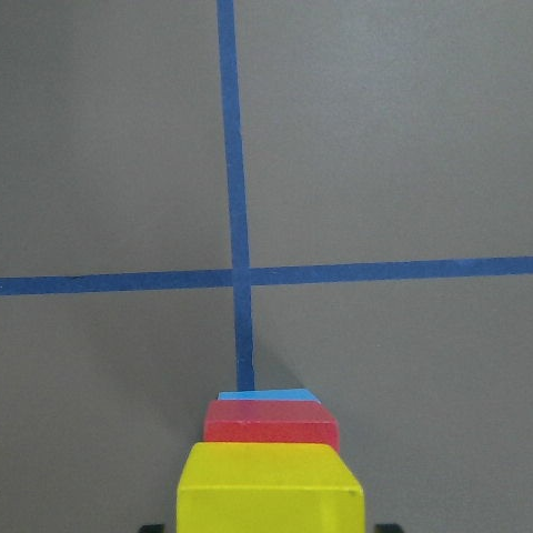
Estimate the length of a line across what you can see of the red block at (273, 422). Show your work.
Real span ≈ 5.4 cm
Edge pixels: (206, 417), (338, 427)
Span in the image = √((338 − 206)² + (427 − 417)²) = 132 px
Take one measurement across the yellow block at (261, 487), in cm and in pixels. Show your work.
Real span ≈ 5.5 cm
Edge pixels: (179, 487), (361, 487)
Span in the image = 361 − 179 = 182 px
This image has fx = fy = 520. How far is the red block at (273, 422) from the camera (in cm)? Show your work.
Depth = focal length × real span / span in the image = 520 × 5.4 / 132 = 21.3 cm
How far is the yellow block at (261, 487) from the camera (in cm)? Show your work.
Depth = focal length × real span / span in the image = 520 × 5.5 / 182 = 15.7 cm
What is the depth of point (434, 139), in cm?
29.9
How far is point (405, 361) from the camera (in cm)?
28.8
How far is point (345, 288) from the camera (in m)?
0.292
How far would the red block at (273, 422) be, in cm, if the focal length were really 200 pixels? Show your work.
Depth = focal length × real span / span in the image = 200 × 5.4 / 132 = 8.2 cm
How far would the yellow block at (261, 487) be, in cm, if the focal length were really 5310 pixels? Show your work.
Depth = focal length × real span / span in the image = 5310 × 5.5 / 182 = 160.5 cm
